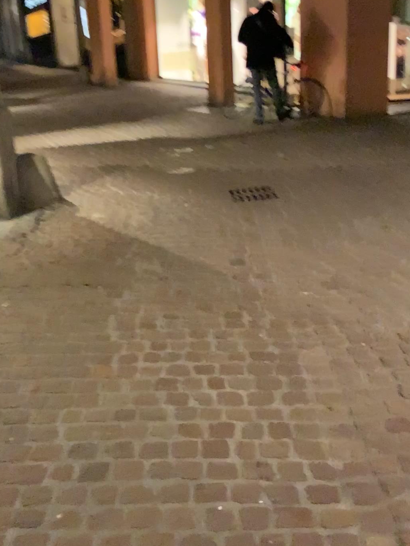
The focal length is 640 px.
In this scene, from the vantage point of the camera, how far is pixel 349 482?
1942mm

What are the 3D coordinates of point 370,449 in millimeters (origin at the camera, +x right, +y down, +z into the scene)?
(535, 573, 2084)

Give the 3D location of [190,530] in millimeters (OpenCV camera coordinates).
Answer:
(-40, 719, 1769)

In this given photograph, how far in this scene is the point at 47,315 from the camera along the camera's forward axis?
3.14 metres

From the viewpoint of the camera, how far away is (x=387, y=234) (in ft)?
13.4

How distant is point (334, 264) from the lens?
364 centimetres

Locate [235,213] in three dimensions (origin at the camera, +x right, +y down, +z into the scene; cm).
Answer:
(22, -44, 470)

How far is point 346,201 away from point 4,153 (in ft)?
8.62

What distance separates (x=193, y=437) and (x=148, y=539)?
0.47m

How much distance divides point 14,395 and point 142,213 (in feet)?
8.38

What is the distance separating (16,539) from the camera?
5.71 feet

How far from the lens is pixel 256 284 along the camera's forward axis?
134 inches

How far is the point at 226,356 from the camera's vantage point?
2686mm

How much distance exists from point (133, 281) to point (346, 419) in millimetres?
1623

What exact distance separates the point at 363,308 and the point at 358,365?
0.54 m

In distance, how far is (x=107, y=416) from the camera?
2285 millimetres

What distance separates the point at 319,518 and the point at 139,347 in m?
1.20

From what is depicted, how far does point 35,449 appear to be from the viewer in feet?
6.92
